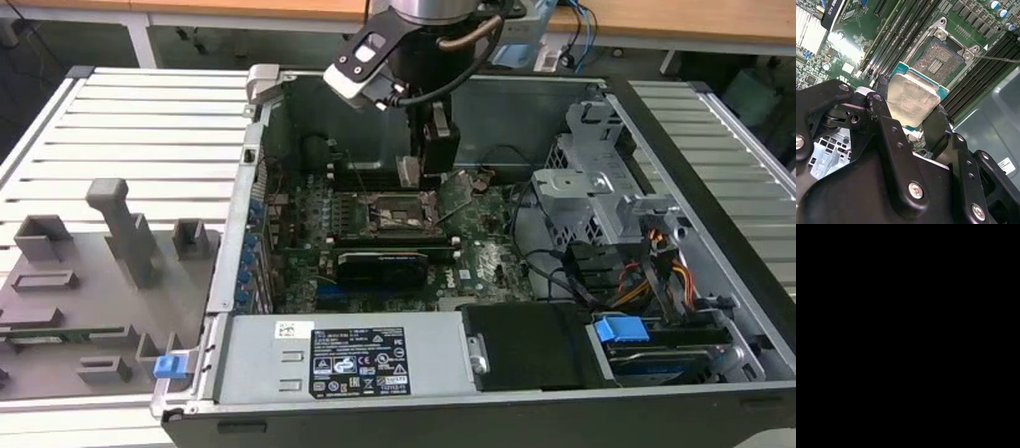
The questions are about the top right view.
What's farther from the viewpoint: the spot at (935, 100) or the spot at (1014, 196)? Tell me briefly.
Looks like the spot at (935, 100).
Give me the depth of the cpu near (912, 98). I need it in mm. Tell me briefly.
145mm from the camera.
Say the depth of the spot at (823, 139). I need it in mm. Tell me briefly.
Looks like 308mm.
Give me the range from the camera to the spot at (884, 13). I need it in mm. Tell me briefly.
Maybe 209mm.
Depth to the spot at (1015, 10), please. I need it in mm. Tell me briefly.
Depth: 215mm.
